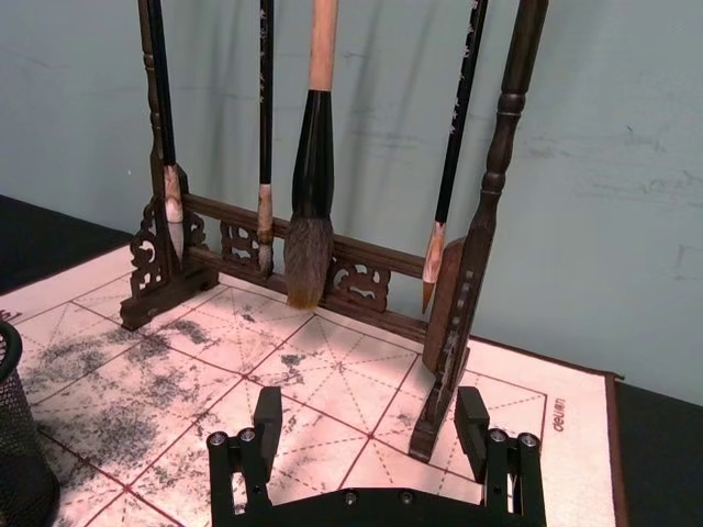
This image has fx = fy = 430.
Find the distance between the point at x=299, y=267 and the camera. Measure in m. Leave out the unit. 0.277
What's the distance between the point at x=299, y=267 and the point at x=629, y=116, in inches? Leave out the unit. 9.7
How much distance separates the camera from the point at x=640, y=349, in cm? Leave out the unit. 34.2
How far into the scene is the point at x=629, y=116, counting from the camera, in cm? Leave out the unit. 29.3
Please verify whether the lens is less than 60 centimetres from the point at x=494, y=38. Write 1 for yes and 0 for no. 1
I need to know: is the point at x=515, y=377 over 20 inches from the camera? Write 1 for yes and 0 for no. 0
